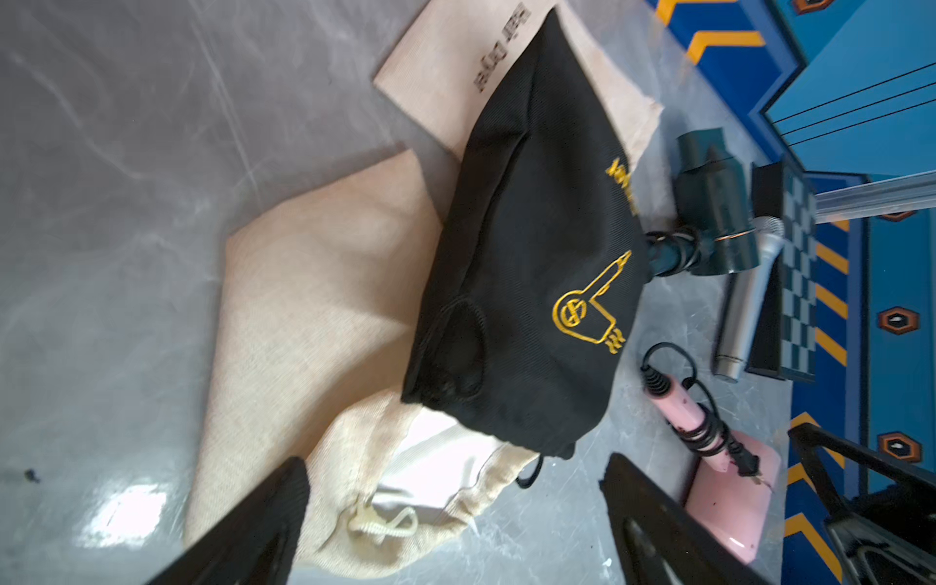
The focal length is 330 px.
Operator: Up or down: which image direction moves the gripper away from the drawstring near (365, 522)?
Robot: up
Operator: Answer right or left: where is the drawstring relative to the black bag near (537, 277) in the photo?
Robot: left
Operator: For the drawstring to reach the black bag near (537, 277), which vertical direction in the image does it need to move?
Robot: up
